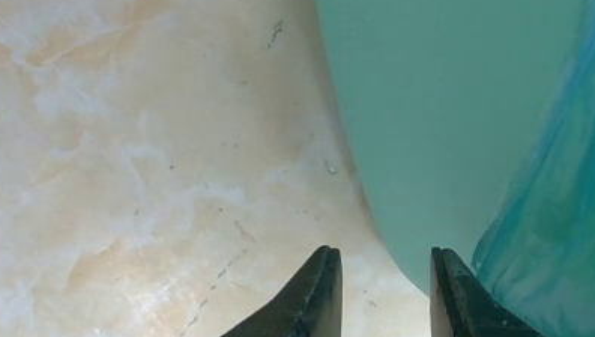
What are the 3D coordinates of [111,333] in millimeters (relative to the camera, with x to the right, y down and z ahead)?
(-62, 56, 228)

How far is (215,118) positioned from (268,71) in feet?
0.08

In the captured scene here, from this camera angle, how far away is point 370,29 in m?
0.22

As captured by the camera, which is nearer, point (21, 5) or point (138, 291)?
point (21, 5)

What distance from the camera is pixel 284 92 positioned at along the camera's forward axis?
0.23 meters

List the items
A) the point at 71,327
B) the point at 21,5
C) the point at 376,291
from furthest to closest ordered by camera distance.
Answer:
the point at 376,291, the point at 71,327, the point at 21,5

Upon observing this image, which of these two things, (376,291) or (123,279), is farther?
(376,291)

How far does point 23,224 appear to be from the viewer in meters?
0.21

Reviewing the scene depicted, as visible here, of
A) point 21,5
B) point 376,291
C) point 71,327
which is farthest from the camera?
point 376,291

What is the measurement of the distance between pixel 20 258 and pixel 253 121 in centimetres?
8.5

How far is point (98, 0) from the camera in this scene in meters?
0.21

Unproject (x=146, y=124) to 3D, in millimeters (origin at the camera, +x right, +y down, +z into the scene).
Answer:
(-48, -14, 219)

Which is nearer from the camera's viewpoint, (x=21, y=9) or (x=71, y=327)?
(x=21, y=9)

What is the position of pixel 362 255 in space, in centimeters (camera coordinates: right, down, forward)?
(2.6, 3.4, 25.3)

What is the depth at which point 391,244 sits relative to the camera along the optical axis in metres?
0.25

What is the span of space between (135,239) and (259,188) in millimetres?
44

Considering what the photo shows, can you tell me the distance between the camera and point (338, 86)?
0.24 metres

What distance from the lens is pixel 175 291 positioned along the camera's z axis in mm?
232

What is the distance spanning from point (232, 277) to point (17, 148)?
0.08 meters

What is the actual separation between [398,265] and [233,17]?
114 mm

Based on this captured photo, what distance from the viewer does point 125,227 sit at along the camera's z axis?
22.3cm

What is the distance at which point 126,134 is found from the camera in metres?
0.22
